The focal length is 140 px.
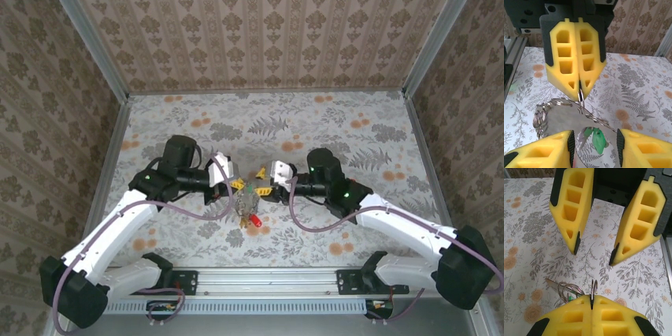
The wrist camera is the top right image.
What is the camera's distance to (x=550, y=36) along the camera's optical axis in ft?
0.34

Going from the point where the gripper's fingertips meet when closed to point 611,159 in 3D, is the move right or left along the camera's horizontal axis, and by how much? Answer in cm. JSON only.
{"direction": "right", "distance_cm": 4.6}

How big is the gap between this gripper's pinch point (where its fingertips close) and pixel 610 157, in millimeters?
252

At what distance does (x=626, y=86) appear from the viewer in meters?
0.49

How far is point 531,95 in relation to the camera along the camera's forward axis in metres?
0.40

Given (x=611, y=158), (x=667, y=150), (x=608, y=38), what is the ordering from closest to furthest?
(x=667, y=150) → (x=611, y=158) → (x=608, y=38)

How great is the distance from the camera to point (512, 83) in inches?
16.61

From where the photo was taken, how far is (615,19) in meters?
0.64

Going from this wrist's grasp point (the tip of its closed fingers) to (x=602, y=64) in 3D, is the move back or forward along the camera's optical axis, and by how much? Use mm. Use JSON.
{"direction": "forward", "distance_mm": 28}

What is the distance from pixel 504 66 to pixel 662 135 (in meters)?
0.48

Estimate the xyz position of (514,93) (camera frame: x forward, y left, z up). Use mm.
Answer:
(394, 208, -27)

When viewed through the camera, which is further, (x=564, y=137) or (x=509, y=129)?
(x=509, y=129)

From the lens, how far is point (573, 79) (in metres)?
0.11

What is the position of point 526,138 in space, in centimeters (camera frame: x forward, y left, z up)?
(30.8, 13.7, -12.2)

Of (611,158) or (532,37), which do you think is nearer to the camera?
(611,158)

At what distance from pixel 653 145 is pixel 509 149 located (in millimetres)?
311

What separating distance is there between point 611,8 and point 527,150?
0.15 meters

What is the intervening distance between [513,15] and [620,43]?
2.219ft

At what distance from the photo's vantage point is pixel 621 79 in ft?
1.72

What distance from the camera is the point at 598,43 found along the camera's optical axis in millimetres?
119

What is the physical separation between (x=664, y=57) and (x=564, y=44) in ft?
2.72

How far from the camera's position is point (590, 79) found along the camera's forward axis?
0.385 feet

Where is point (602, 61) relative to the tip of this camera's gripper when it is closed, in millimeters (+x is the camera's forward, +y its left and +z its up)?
(28, -8, 56)

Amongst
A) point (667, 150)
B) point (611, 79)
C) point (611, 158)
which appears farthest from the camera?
point (611, 79)

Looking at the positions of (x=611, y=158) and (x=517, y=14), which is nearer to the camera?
(x=517, y=14)

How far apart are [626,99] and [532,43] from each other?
1.665ft

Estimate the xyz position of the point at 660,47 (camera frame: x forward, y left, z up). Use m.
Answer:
(0.766, -0.420, 0.210)
